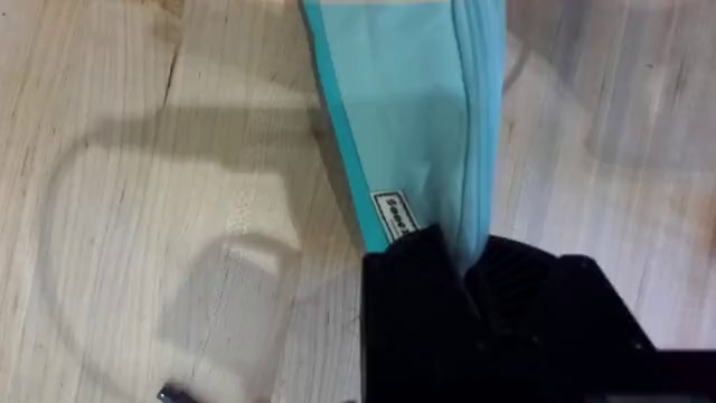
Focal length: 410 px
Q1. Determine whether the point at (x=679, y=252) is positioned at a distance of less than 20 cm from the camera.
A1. no

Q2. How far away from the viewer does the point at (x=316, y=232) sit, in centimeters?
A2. 24.7

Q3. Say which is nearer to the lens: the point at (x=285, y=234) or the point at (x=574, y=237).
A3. point at (x=285, y=234)

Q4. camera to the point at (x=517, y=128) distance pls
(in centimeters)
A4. 27.3

